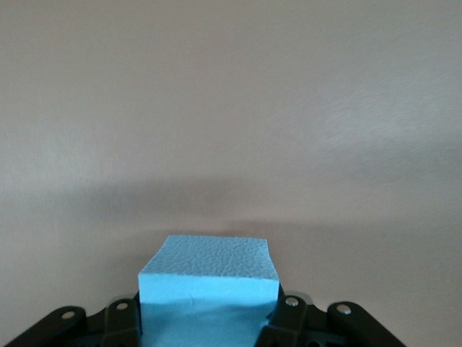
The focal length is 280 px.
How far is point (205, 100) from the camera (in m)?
0.217
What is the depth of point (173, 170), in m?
0.221
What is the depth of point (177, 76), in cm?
21.7
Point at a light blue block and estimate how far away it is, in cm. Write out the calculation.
Location: (209, 288)
Edges: (139, 291), (278, 291)
Span in the image = 278 - 139 = 139 px
Real span ≈ 5.6 cm
Distance = focal length * real span / span in the image = 280 * 5.6 / 139 = 11.3 cm
